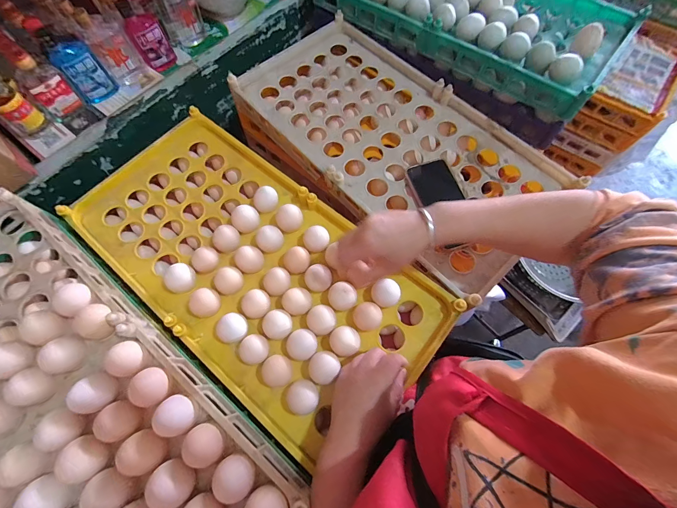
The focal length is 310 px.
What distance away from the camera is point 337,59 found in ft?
2.098

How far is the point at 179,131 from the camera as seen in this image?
1.863 ft

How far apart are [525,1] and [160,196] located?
0.831 m

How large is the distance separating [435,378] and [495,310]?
108.3 centimetres

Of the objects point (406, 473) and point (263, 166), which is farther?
point (263, 166)

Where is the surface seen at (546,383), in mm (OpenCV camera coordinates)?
(148, 92, 220)

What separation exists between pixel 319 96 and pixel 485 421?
58.6 cm

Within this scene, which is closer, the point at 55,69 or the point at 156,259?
the point at 156,259

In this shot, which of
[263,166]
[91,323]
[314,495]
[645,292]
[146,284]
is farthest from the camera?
[263,166]

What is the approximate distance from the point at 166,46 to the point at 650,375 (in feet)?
2.875

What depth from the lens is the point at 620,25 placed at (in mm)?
586

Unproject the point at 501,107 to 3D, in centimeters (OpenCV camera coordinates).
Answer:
(31.3, -28.2, 59.2)

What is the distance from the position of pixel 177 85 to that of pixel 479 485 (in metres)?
0.746

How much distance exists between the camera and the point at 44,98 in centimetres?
55.8

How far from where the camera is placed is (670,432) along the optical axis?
16.5 cm

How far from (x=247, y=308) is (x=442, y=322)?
0.917 feet

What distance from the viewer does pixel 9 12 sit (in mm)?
570

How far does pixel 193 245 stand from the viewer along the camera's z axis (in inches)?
21.14

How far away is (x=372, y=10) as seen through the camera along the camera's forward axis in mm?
608

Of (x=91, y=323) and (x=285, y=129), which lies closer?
(x=91, y=323)

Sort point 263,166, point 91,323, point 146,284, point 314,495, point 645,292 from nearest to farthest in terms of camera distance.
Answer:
point 645,292 → point 314,495 → point 91,323 → point 146,284 → point 263,166

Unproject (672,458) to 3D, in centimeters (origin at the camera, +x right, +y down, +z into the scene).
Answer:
(17.4, 10.6, 16.1)

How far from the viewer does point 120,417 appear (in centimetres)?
33.2
